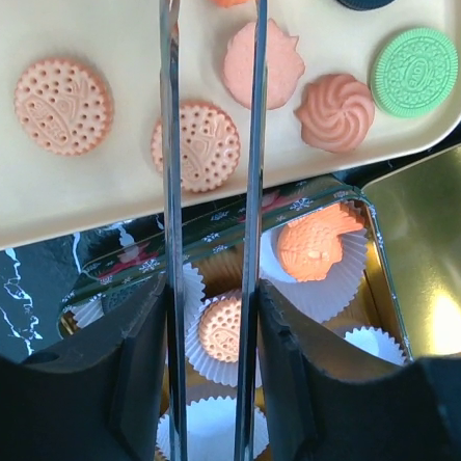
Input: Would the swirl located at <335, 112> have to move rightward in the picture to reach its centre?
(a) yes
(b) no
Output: b
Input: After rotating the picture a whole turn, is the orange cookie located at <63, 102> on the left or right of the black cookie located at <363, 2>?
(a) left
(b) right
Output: a
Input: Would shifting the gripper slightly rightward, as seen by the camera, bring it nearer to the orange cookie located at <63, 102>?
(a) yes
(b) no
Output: b
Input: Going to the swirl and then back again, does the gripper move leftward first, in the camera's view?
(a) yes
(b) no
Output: b
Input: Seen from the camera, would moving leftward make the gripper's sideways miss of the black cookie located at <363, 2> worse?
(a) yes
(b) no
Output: a
